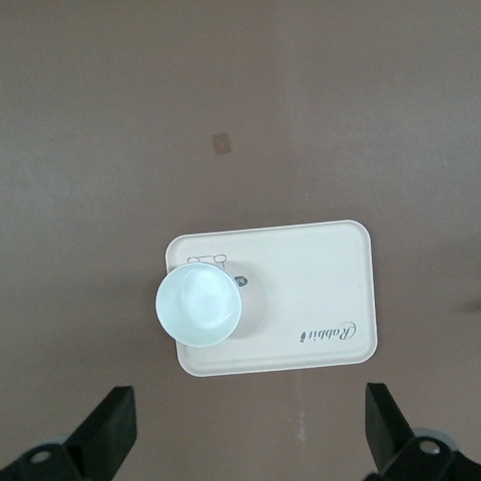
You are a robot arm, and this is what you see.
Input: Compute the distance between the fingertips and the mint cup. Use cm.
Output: about 42.8 cm
